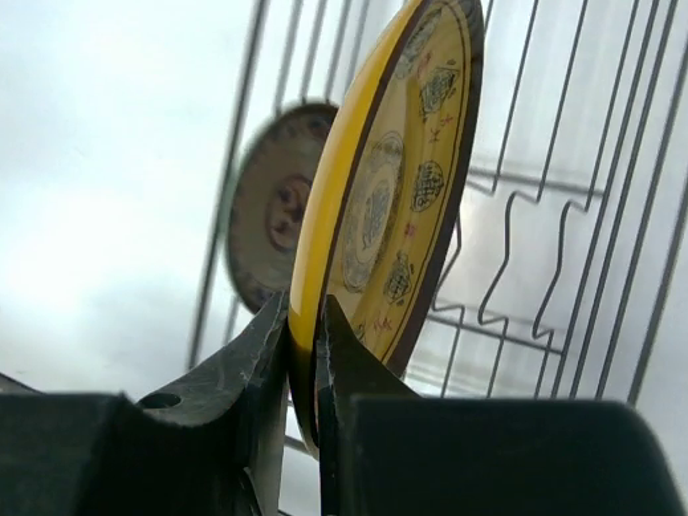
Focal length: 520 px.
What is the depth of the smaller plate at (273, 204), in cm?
31.6
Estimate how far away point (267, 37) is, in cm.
44.1
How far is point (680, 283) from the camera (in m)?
0.342
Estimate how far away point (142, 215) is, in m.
0.483
